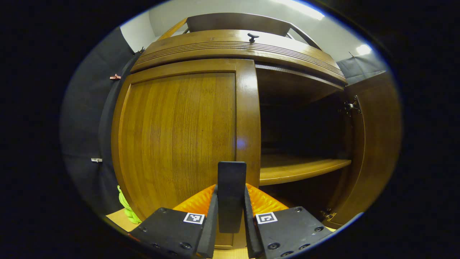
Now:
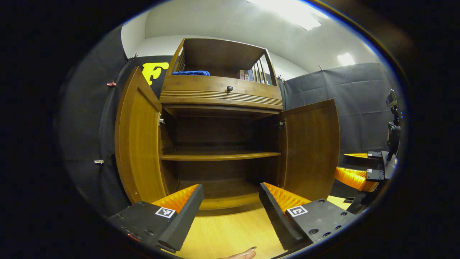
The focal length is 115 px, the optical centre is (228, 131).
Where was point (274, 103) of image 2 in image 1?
[331, 69]
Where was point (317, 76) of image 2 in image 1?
[351, 63]
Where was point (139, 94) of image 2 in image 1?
moved
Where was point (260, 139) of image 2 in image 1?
[307, 137]
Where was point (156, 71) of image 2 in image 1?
hidden
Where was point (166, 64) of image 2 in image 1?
hidden
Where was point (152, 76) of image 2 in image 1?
hidden
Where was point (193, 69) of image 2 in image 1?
hidden
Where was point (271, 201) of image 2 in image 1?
on the gripper
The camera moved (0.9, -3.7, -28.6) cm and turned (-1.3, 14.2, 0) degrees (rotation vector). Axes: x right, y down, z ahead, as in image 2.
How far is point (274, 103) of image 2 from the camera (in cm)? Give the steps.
Same point in image 1: (331, 69)
Lens distortion: too large to triangulate
Depth ≈ 51.0 cm
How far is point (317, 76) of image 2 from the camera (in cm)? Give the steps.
Same point in image 1: (351, 63)
Lens distortion: too large to triangulate
Depth ≈ 90.1 cm
